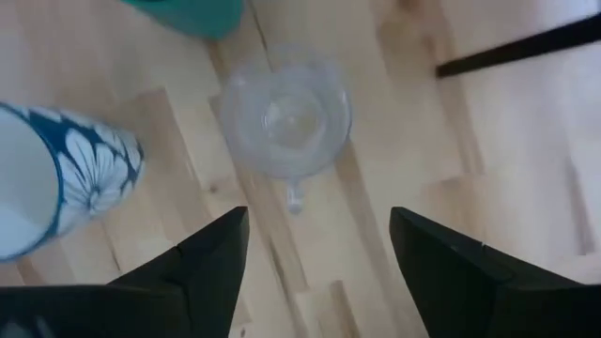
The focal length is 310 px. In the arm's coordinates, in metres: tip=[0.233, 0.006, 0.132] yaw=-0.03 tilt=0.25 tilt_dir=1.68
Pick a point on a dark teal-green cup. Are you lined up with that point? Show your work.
Dark teal-green cup: pixel (203, 18)
Going straight down, the gripper lands at: (318, 171)
Error right in the picture ≈ -0.069 m
Error up in the picture ≈ 0.097 m
Picture right, in the arm's axes = (cos(yaw), sin(yaw)) = (cos(-0.03), sin(-0.03)) = (1.000, -0.030)
Picture up, in the arm's axes = (-sin(yaw), cos(yaw)) = (0.030, 1.000)
Move = error right · picture right + error up · picture up = -0.069 · (1.000, -0.030) + 0.097 · (0.030, 1.000) = (-0.066, 0.099) m
Target = tip + move = (0.233, 0.006) + (-0.066, 0.099) = (0.167, 0.105) m
Length of the move = √((-0.066)² + 0.099²) = 0.119 m
Lined up (within 0.02 m)? 0.119 ≥ 0.02, so no
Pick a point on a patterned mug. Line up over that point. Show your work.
Patterned mug: pixel (71, 167)
Going straight down, the gripper lands at: (318, 171)
Error right in the picture ≈ -0.130 m
Error up in the picture ≈ 0.013 m
Picture right, in the arm's axes = (cos(yaw), sin(yaw)) = (cos(-0.03), sin(-0.03)) = (1.000, -0.030)
Picture up, in the arm's axes = (-sin(yaw), cos(yaw)) = (0.030, 1.000)
Move = error right · picture right + error up · picture up = -0.130 · (1.000, -0.030) + 0.013 · (0.030, 1.000) = (-0.130, 0.017) m
Target = tip + move = (0.233, 0.006) + (-0.130, 0.017) = (0.103, 0.023) m
Length of the move = √((-0.130)² + 0.017²) = 0.131 m
Lined up before moving (within 0.02 m)? 0.131 ≥ 0.02, so no
